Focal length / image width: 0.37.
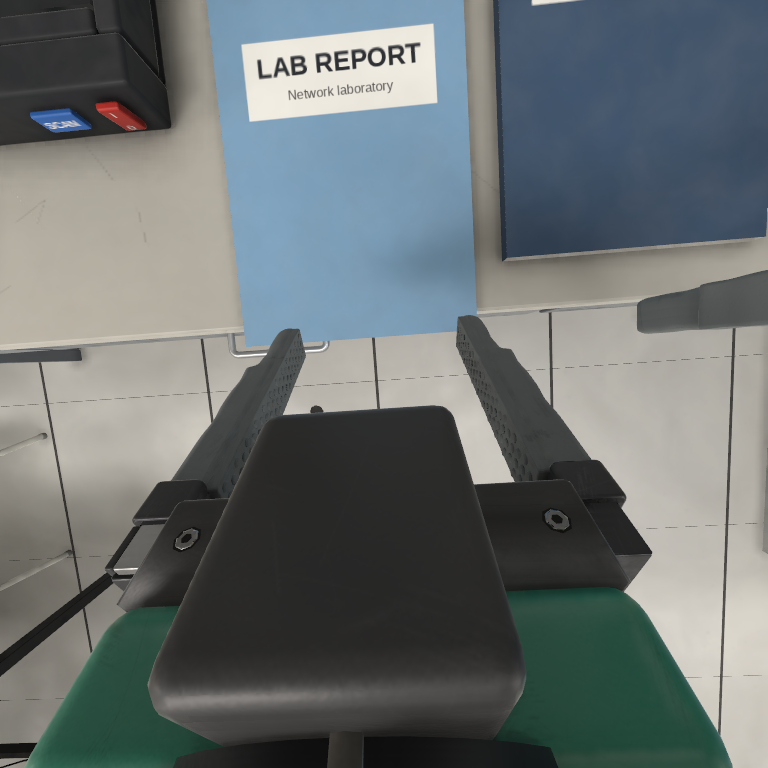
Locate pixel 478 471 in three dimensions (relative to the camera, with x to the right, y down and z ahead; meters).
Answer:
(0.350, 0.324, 1.170)

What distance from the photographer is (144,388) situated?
1176mm

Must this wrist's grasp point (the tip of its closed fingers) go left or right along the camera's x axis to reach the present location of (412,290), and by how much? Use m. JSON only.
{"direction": "right", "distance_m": 0.028}

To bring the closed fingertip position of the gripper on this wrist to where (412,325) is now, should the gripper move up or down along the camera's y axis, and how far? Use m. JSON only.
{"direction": "up", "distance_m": 0.028}

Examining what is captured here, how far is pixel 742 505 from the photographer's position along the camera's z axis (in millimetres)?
1153

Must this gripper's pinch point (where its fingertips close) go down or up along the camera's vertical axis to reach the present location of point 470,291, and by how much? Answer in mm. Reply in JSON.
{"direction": "up", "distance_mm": 57}

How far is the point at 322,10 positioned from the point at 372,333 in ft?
0.873

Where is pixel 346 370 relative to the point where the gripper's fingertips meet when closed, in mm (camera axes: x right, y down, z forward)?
(-134, -24, 980)

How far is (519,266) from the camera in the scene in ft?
0.916

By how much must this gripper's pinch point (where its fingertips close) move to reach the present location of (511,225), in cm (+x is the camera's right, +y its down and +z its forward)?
(10.9, -10.8, 9.8)

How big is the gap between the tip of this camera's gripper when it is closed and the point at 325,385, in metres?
1.010

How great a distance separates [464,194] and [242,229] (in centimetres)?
19.6

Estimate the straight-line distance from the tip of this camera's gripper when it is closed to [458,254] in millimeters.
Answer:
156

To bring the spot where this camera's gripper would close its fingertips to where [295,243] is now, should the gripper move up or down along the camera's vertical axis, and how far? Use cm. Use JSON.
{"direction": "up", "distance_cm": 9.9}

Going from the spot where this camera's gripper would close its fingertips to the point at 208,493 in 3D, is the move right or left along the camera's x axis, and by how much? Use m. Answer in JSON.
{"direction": "left", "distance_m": 0.043}

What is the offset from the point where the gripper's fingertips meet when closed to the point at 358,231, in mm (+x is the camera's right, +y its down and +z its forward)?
(-20, -109, 110)

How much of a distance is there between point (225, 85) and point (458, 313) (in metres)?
0.277

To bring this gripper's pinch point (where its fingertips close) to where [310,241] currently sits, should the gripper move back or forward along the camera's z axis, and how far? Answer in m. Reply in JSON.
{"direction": "forward", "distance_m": 0.112}

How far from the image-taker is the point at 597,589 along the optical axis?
0.047 m

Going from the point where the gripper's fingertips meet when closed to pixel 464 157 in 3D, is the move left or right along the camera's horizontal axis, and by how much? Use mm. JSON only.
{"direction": "right", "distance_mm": 71}
